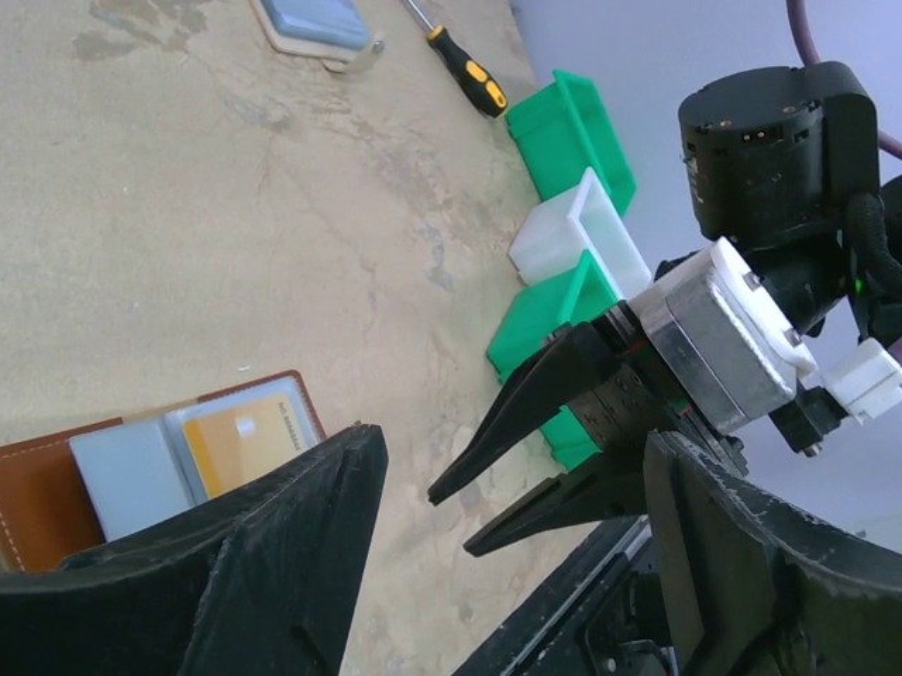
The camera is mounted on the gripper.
### Shifting the gripper to the camera's right: is that moving closer to the gold credit card @ column 247, row 437?
no

### Which way should the gold credit card @ column 247, row 437 slide to get closer to the centre of the photo, left or right?
right

